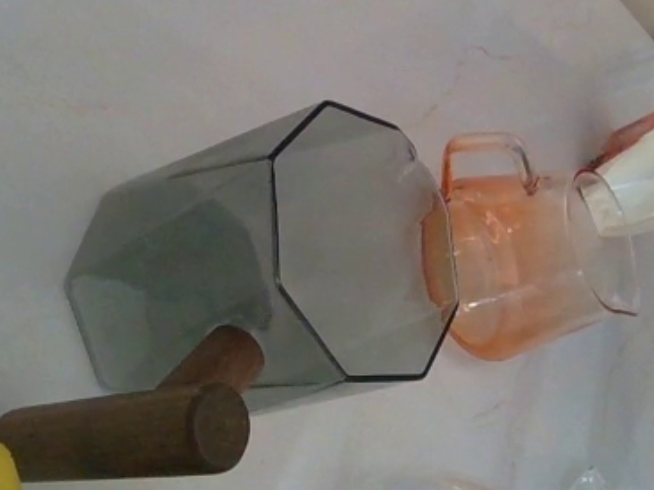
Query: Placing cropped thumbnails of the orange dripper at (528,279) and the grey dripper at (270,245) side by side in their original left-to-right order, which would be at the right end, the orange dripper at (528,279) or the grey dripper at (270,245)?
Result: The orange dripper
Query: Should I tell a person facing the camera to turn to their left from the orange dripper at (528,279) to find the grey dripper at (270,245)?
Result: No
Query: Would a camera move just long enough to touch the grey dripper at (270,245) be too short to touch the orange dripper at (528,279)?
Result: Yes
